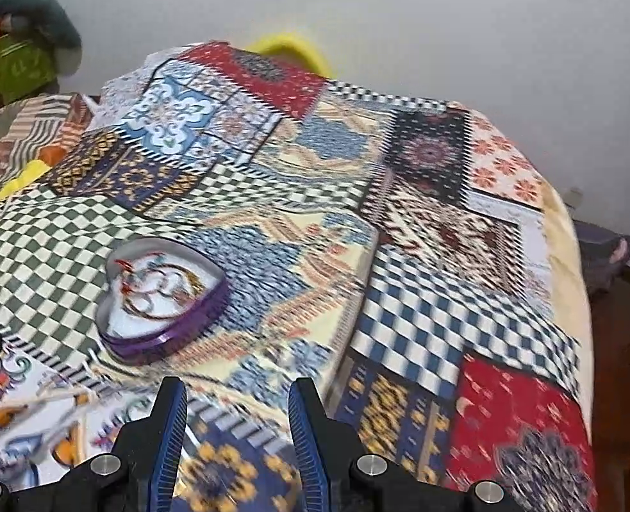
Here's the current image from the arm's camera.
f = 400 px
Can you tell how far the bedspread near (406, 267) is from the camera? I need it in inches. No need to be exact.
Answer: 14 in
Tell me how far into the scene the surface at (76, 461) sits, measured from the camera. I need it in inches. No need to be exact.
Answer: 6 in
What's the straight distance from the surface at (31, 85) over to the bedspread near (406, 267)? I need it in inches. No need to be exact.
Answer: 66 in
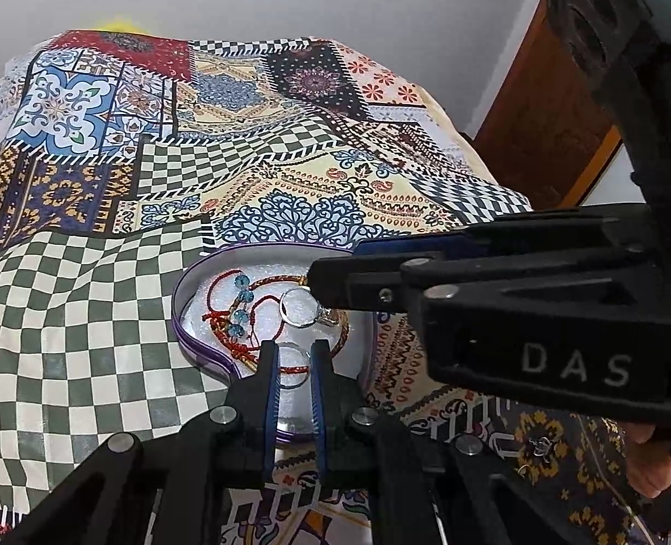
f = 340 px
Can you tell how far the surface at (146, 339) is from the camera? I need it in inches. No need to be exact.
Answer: 6 in
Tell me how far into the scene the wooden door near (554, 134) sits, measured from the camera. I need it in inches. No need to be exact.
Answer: 57 in
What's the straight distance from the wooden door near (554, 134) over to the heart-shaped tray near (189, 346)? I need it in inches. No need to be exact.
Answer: 79 in
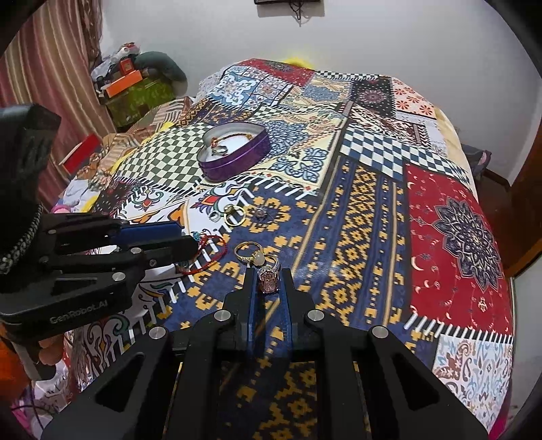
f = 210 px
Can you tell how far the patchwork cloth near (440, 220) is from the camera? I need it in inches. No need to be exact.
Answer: 6 in
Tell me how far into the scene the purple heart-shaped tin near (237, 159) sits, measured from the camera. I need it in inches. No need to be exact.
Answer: 10 in
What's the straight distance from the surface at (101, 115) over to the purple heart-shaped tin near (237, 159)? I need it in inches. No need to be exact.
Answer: 72 in
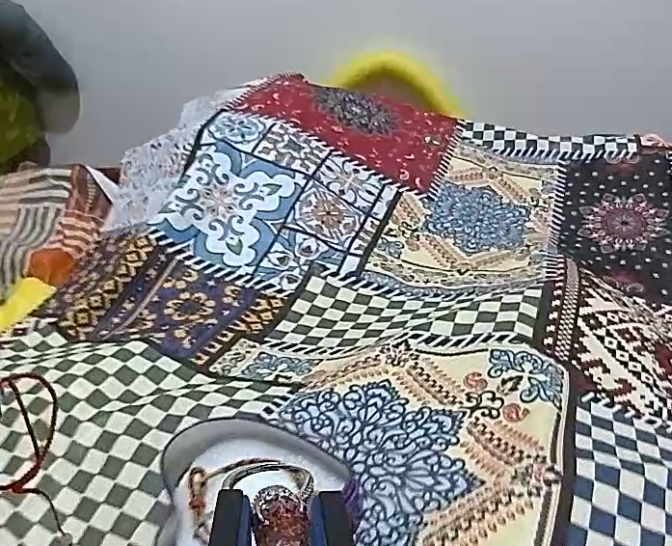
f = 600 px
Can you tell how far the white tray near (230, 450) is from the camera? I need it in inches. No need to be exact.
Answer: 12 in
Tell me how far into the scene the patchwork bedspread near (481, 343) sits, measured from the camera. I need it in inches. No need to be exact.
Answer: 15 in
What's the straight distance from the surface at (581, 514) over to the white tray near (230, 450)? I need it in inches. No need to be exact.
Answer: 7 in
